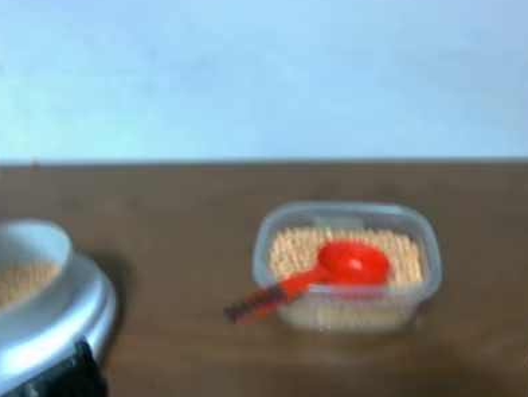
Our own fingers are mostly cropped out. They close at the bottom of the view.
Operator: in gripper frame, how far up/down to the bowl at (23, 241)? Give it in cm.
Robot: down 11.3 cm
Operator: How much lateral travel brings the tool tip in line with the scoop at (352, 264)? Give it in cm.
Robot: right 3.9 cm
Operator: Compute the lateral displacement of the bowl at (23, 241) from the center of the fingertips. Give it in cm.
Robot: left 26.1 cm
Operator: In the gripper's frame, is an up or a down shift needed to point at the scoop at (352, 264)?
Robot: down
